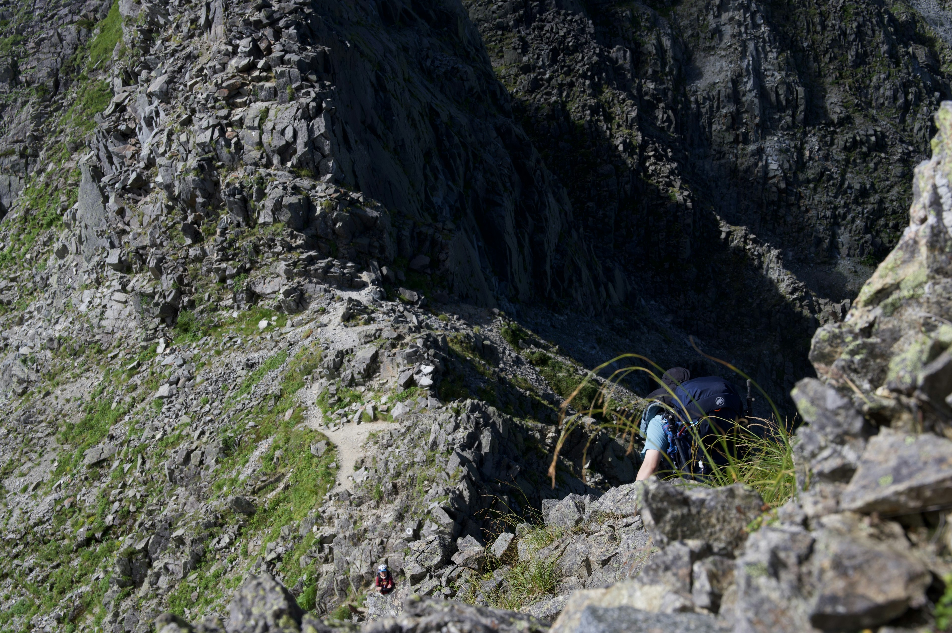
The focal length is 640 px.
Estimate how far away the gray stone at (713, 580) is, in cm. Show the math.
Edge pixels: (715, 555), (715, 613)
True size ~ 30.1 cm
Size in the image = 613 - 555 = 58 px
Depth = focal length * true size / size in the image = 640 * 30.1 / 58 = 332.1 cm
